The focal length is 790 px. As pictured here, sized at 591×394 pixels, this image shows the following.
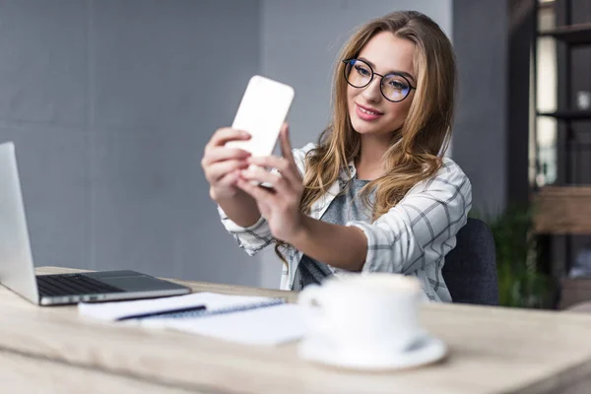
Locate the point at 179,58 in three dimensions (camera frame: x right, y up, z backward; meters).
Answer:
(-0.55, 0.66, -3.75)

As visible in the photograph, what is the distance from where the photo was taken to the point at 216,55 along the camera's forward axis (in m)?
3.94

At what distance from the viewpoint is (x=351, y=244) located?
5.07 ft

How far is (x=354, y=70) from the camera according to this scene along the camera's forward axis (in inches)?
78.2

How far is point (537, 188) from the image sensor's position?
16.0ft

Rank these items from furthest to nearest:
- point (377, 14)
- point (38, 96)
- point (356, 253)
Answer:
1. point (377, 14)
2. point (38, 96)
3. point (356, 253)

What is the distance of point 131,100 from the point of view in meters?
3.51

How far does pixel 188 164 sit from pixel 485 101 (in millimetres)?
1845

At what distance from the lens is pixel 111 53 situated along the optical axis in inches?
135

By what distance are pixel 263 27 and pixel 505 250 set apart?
5.86 ft

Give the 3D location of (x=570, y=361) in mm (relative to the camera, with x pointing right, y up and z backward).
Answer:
(300, -180, -860)

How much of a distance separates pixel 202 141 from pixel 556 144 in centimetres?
233

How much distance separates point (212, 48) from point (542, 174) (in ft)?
7.49

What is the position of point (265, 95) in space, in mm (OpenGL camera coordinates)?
(-46, 157, -1219)

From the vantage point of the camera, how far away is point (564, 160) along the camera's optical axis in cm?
493

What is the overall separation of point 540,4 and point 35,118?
128 inches

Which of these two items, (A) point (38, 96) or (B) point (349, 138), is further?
(A) point (38, 96)

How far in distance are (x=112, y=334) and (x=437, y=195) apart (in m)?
0.99

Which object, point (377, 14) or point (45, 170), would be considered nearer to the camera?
point (45, 170)

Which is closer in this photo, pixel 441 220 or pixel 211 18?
pixel 441 220

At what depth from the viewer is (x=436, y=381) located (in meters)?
0.76

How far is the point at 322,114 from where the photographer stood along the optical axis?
404cm

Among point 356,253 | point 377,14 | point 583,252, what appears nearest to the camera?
point 356,253
